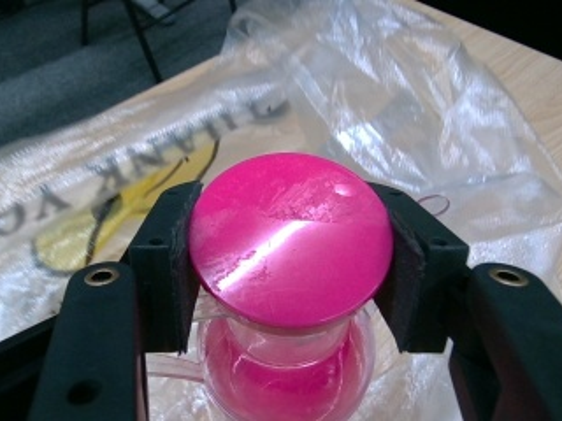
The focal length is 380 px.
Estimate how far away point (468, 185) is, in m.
0.151
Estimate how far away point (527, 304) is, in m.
0.064
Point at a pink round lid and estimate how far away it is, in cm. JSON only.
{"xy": [292, 230], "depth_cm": 8.6}
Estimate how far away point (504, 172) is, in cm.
14.9
